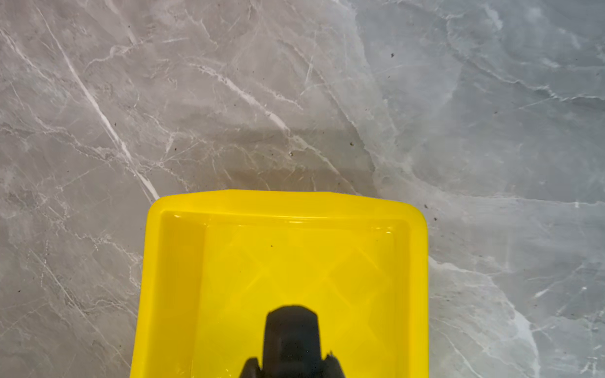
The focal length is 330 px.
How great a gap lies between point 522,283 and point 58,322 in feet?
1.301

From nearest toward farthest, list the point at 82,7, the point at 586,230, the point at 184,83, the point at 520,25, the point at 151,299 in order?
the point at 151,299
the point at 586,230
the point at 520,25
the point at 184,83
the point at 82,7

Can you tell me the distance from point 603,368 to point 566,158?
13.9 cm

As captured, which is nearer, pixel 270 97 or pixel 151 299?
pixel 151 299

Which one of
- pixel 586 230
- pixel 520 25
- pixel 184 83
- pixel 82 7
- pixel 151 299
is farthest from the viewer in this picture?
pixel 82 7

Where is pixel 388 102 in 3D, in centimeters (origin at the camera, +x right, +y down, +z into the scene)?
(7.4, -7.1, 29.0)

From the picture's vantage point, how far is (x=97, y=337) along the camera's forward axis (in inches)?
11.55

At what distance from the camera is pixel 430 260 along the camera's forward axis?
10.34 inches

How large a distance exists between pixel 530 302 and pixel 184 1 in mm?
406

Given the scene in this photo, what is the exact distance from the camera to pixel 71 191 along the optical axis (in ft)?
1.072

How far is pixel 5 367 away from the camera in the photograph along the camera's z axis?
0.992ft

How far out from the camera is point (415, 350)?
0.604 feet

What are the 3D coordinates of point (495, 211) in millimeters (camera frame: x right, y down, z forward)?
(149, 16, 260)

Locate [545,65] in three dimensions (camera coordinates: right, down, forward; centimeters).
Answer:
(19.8, -9.5, 27.5)

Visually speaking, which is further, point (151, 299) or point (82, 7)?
point (82, 7)

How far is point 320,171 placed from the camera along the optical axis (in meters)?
0.288

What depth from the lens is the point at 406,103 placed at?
0.287 metres

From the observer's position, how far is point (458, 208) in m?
0.265

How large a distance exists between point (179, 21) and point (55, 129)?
0.170 m

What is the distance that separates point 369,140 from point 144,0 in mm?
287

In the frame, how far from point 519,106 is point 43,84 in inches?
18.63

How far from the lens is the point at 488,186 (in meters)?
0.264

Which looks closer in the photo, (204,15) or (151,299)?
(151,299)
